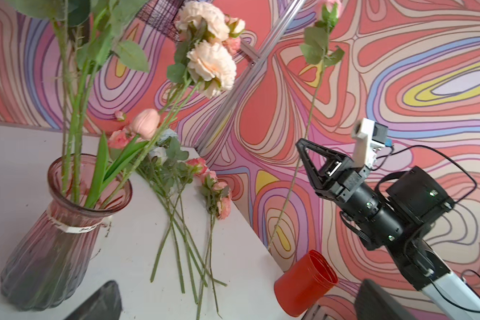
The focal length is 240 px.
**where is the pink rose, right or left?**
left

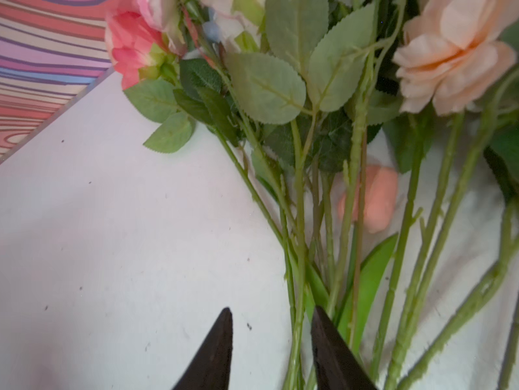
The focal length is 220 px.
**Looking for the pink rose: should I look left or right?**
right

